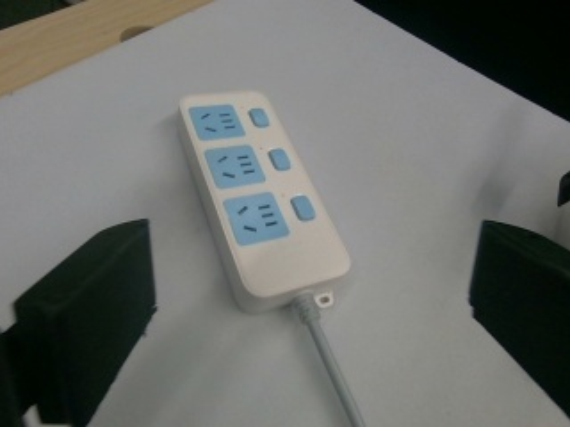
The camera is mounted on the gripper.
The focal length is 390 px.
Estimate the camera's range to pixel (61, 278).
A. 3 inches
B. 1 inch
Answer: A. 3 inches
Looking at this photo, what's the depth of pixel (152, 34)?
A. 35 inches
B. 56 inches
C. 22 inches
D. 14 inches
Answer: D. 14 inches
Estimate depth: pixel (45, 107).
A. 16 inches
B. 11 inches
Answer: B. 11 inches
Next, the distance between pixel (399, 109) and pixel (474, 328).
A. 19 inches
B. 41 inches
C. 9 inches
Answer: C. 9 inches
